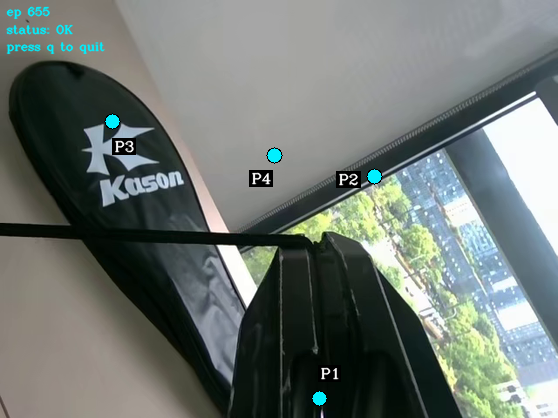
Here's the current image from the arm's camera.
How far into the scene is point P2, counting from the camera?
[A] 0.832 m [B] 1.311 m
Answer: A
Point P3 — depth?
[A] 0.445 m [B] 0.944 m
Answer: A
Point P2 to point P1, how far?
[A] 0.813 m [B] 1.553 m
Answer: A
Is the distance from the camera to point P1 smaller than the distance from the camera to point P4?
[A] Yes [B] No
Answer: A
